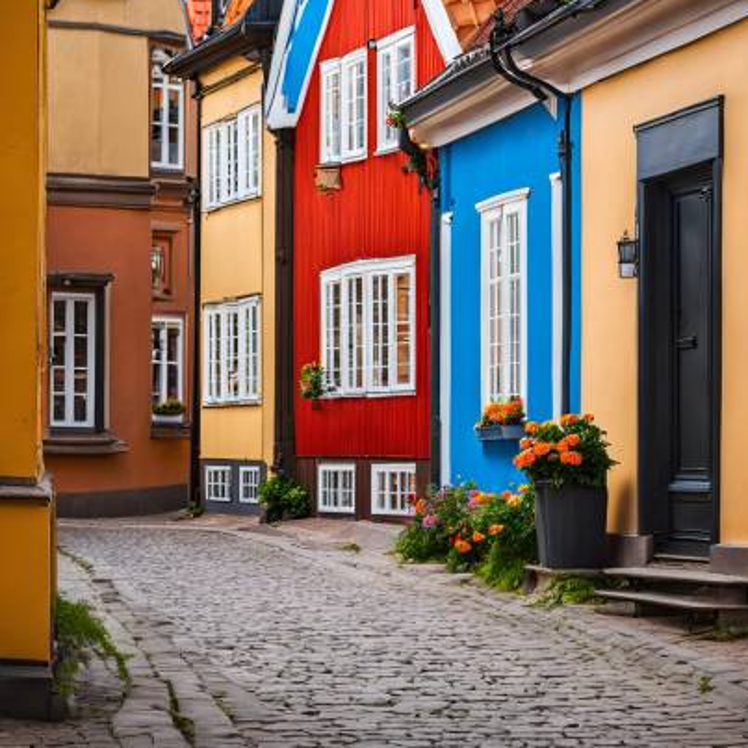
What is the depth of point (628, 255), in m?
14.81
